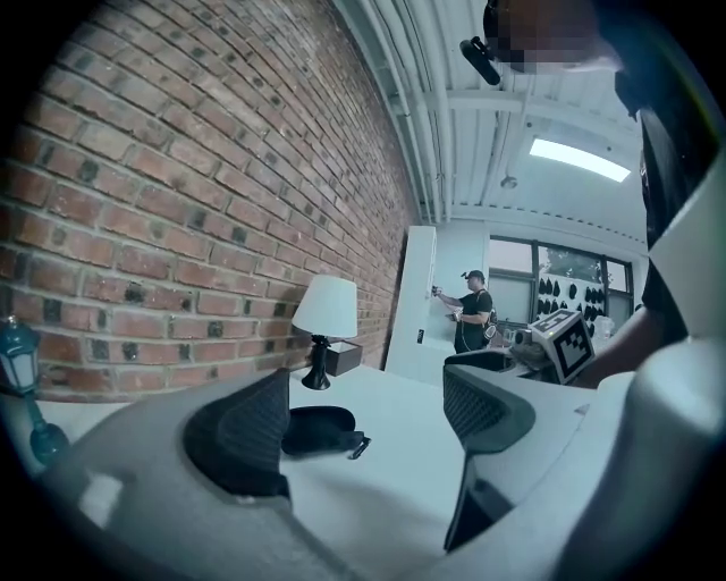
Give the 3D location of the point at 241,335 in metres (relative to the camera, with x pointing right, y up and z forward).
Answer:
(-0.338, -0.140, 0.389)

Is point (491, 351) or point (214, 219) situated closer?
point (491, 351)

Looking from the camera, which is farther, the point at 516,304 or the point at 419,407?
the point at 516,304

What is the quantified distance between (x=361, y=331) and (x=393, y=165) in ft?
4.429

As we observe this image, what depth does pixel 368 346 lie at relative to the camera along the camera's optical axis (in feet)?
4.076

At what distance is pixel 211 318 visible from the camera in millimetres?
315

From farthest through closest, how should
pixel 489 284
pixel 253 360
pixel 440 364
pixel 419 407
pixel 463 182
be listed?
pixel 489 284 > pixel 463 182 > pixel 440 364 > pixel 419 407 > pixel 253 360

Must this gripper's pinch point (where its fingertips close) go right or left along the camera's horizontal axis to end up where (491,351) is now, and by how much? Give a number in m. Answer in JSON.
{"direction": "right", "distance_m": 0.191}

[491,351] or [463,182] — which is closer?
[491,351]

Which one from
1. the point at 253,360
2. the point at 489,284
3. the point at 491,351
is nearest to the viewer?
the point at 491,351

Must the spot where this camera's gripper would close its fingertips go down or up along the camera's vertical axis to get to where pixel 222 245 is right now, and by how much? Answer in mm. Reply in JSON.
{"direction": "up", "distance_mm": 142}

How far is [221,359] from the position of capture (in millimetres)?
337

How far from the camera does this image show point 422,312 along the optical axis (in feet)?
5.080

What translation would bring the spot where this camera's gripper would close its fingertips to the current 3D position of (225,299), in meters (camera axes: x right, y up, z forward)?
(-0.352, 0.015, 0.236)

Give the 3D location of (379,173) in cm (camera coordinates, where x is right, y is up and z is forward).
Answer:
(8.6, 75.0, 104.1)

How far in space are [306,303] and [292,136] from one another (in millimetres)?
538

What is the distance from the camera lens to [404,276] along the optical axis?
165.5 centimetres

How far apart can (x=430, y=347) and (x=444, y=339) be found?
643mm

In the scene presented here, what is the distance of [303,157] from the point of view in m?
0.485

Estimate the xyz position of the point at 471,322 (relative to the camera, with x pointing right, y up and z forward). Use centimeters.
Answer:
(120.8, -45.6, 177.3)

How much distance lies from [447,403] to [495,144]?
2.463 m

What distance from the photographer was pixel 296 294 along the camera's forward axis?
56.7 cm

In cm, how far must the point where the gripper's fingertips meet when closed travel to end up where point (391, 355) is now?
160.8

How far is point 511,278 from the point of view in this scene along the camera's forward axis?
2.371 meters

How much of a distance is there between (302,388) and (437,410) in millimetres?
443

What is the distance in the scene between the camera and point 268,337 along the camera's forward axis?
471mm

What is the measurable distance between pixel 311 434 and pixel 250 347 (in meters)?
0.296
